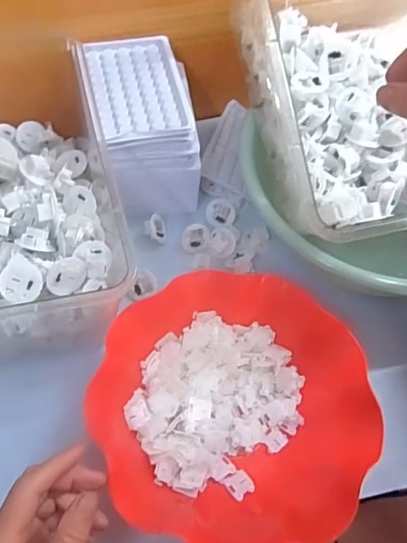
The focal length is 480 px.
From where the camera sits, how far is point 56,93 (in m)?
0.528

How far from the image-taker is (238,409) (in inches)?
16.97

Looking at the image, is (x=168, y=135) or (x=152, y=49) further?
(x=152, y=49)

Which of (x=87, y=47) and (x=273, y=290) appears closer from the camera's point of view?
(x=273, y=290)

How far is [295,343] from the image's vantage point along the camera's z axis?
445 mm

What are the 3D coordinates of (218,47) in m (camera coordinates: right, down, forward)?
(0.016, -0.243, 0.527)

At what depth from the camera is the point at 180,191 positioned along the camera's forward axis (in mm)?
539

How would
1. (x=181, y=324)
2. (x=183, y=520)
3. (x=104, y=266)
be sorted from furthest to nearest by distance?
(x=181, y=324)
(x=104, y=266)
(x=183, y=520)

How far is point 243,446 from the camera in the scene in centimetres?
41.6

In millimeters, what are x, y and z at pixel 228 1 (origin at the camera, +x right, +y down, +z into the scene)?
(24, -272, 491)

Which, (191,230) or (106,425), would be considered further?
(191,230)

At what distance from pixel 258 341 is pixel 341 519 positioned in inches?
6.33

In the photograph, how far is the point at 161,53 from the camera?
49.8 centimetres

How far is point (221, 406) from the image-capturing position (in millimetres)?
424

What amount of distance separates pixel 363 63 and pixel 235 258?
8.60 inches

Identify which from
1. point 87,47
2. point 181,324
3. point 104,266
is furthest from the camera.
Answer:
point 87,47

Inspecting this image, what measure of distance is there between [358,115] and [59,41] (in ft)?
1.008

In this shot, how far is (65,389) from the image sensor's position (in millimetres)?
445

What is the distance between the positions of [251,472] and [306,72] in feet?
1.172

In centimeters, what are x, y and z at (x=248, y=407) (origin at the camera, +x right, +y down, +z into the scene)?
(4.0, 12.1, 43.0)

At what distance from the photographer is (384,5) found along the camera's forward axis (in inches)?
23.25

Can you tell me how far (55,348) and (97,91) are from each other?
24.9cm

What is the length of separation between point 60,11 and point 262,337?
37.3cm
